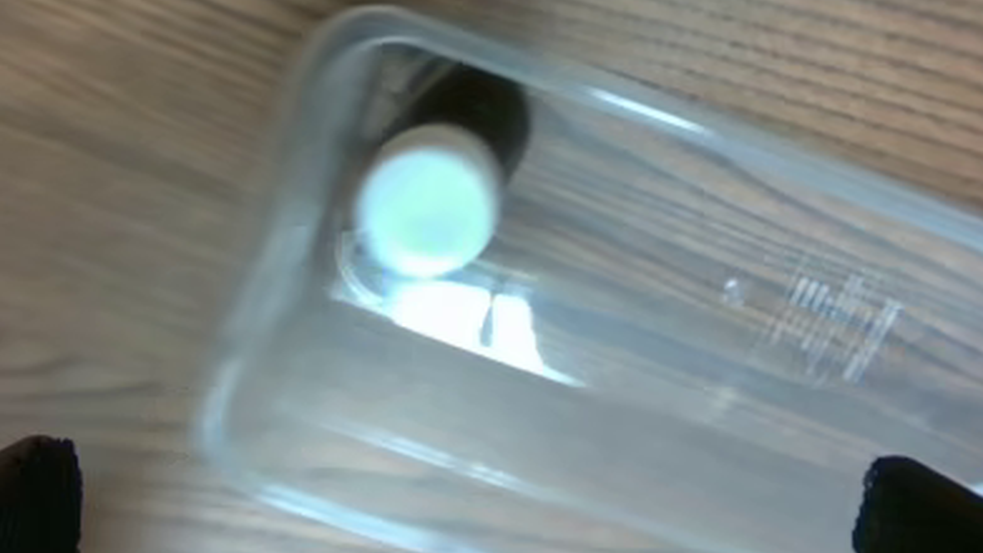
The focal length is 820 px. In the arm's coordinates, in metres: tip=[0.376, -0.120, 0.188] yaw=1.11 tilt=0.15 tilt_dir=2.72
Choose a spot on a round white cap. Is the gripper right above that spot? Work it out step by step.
Round white cap: at (426, 209)
Spot straight below the gripper: (463, 241)
Error right in the picture ~ -0.008 m
Error up in the picture ~ 0.007 m
Picture right, in the arm's axes = (cos(yaw), sin(yaw)) = (cos(1.11), sin(1.11)) = (0.445, 0.896)
Picture up, in the arm's axes = (-sin(yaw), cos(yaw)) = (-0.896, 0.445)
Move = error right * picture right + error up * picture up = -0.008 * (0.445, 0.896) + 0.007 * (-0.896, 0.445) = (-0.010, -0.004) m
Goal = tip + move = (0.376, -0.120) + (-0.010, -0.004) = (0.366, -0.124) m
Distance to move = sqrt((-0.010)**2 + (-0.004)**2) = 0.011 m
Lined up (within 0.02 m)? 0.011 < 0.02, so yes
